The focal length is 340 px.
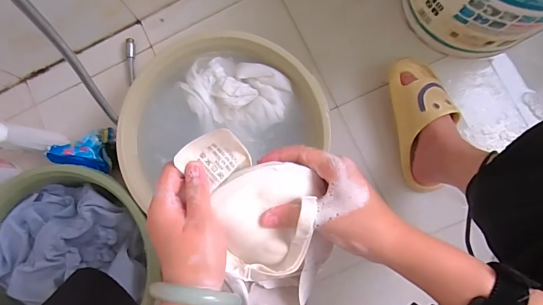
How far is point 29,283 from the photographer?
0.607 meters

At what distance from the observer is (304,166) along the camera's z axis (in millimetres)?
310

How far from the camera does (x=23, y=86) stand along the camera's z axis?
750 mm

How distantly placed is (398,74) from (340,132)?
0.152 m

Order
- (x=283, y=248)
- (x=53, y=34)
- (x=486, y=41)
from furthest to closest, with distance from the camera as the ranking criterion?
1. (x=486, y=41)
2. (x=53, y=34)
3. (x=283, y=248)

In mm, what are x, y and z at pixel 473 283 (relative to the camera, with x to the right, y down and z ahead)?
(141, 93, 258)

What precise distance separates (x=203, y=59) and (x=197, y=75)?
1.34 inches

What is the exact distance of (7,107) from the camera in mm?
765

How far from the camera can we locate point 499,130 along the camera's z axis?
28.29 inches

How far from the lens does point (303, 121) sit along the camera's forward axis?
1.991ft

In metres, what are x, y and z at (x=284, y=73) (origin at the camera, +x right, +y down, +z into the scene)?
(0.021, -0.139, 0.613)

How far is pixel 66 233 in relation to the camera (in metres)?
0.607

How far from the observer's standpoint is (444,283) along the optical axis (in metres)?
0.264

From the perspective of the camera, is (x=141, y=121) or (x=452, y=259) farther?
(x=141, y=121)

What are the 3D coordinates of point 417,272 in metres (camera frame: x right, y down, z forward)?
(0.108, 0.090, 0.270)

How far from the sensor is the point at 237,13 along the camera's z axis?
0.722m

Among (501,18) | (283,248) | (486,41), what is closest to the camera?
(283,248)

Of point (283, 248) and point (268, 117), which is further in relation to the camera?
point (268, 117)

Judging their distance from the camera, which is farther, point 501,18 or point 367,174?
point 367,174

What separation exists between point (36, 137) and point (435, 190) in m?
0.796

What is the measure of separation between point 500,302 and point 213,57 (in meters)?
0.538

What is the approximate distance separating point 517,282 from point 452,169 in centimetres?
36.6

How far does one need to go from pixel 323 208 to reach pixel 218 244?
0.090m
